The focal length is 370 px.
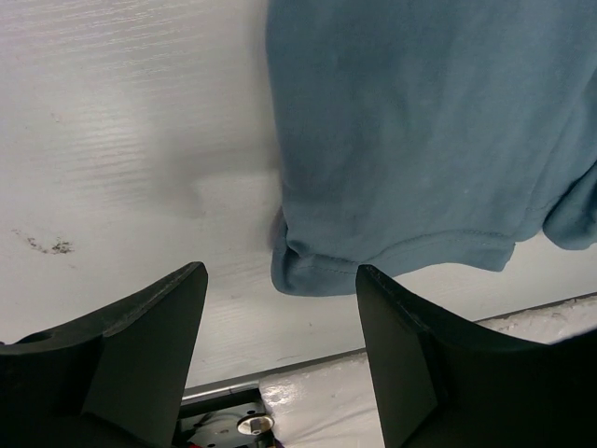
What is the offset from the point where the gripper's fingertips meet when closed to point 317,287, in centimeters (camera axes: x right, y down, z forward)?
(1.8, 1.3, 4.5)

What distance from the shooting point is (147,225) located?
16.1 centimetres

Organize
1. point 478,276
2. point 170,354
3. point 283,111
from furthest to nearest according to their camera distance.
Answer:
point 478,276 → point 283,111 → point 170,354

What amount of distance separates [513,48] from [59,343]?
17.6cm

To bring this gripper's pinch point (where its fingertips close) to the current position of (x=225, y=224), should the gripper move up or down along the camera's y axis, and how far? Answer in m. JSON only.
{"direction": "up", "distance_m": 0.019}

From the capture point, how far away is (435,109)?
15.2 cm

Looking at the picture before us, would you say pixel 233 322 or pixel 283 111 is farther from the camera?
pixel 233 322

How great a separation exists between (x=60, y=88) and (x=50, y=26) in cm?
1.9

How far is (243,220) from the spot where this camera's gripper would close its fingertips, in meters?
0.034

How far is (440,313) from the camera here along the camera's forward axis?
0.091 meters

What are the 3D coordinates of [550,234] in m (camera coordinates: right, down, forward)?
(0.148, 0.003, 0.208)

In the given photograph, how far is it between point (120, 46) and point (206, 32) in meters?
0.028

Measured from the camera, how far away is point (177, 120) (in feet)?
0.444

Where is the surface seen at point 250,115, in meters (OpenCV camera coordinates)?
(-0.017, -0.044, 0.139)

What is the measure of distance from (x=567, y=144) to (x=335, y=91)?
4.90 inches

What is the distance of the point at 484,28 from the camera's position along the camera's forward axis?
13.4 cm

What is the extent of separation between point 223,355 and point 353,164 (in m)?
0.149

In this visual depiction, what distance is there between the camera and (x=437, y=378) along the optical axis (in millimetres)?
68

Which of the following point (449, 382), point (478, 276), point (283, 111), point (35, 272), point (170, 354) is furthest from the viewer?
point (478, 276)

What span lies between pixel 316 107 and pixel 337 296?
11.9 cm

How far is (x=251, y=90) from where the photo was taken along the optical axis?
5.26 inches

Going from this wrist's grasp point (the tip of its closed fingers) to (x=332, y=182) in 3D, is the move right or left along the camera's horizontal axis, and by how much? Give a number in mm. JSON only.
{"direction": "right", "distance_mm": 22}

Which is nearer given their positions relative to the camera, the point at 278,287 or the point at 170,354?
the point at 170,354

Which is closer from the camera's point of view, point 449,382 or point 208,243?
point 449,382

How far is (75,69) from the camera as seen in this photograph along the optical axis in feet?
0.388

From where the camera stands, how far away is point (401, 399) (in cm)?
9.1

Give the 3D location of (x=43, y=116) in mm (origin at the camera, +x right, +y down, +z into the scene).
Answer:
(-87, -39, 125)
